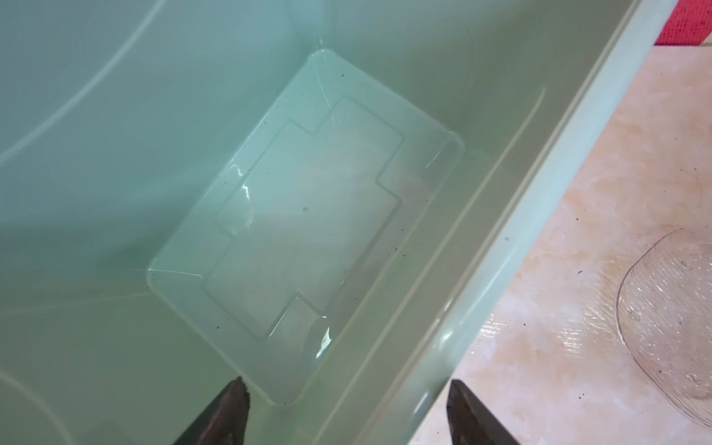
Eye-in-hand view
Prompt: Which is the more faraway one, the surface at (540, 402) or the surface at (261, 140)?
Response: The surface at (261, 140).

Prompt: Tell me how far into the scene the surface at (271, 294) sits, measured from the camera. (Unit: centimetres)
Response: 28.8 centimetres.

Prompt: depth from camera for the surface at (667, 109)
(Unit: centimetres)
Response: 30.9 centimetres.

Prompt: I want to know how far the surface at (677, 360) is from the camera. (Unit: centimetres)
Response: 26.5 centimetres.

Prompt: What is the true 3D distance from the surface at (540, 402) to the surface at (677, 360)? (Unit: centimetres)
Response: 12.4 centimetres.

